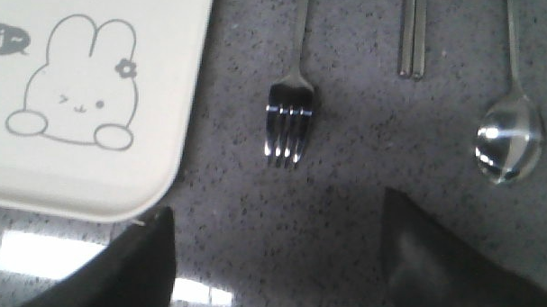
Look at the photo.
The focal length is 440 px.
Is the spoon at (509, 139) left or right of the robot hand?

Right, no doubt.

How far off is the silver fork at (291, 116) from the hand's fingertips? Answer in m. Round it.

0.13 m.

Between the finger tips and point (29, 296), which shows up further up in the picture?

The finger tips are further up in the picture.

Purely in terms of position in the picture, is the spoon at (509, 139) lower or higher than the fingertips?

In the picture, the spoon at (509, 139) appears higher than the fingertips.

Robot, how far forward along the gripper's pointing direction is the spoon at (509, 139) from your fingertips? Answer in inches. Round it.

Looks like 5 in.

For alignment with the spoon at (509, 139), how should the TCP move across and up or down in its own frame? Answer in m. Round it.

Shift 0.13 m right and 0.03 m down.

